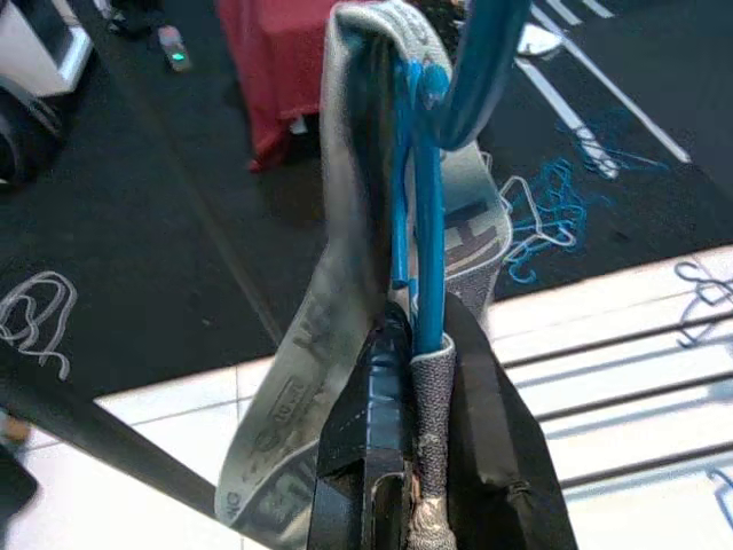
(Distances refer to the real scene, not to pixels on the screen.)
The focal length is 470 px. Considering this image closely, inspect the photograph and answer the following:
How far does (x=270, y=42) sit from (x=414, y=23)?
113.4 cm

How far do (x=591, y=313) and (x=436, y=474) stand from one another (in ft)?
3.50

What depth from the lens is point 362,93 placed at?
12.0 cm

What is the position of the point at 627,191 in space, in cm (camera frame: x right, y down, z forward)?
(66.4, -21.7, 119.9)

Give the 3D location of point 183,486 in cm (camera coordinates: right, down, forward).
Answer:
(-11.5, 13.0, 28.5)

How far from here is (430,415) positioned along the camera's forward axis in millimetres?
70

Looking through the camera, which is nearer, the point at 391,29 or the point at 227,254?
the point at 391,29

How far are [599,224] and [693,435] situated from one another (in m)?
0.51

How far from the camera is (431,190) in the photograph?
0.229 feet

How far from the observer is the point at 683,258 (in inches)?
42.72

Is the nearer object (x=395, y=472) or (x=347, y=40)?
(x=395, y=472)

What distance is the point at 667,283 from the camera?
1.05 metres

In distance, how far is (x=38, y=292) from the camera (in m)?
1.14

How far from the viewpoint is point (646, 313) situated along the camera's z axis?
101.4cm

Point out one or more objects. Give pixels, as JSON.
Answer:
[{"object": "blue hanger", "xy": [426, 195]}]

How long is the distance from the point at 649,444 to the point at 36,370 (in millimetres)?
1002

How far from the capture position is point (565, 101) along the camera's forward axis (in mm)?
1422

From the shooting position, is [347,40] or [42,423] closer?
[347,40]
